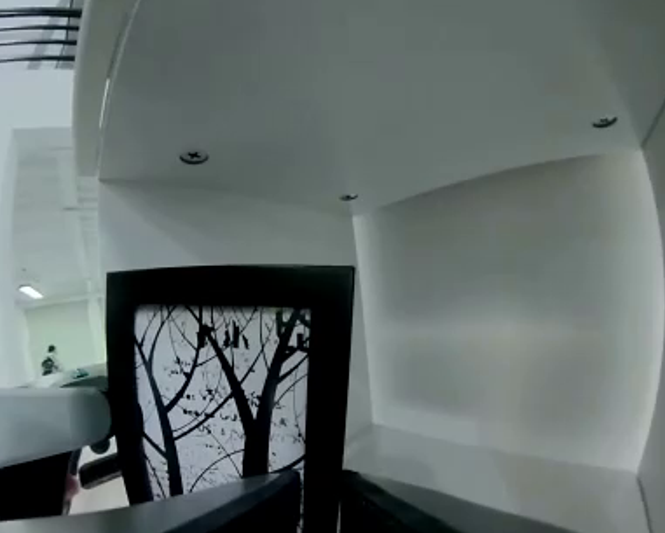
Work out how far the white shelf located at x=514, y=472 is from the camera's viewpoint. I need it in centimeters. 14.1 cm or so.
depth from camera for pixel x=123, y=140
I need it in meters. Its depth is about 0.103 m.
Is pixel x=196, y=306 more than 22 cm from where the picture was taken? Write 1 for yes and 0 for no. 0
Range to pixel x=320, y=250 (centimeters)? Pixel x=320, y=250 sits about 24.5 cm away.
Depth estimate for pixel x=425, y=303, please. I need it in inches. Around 9.8 in.
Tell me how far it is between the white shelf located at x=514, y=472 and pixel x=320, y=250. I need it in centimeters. 24.9 cm
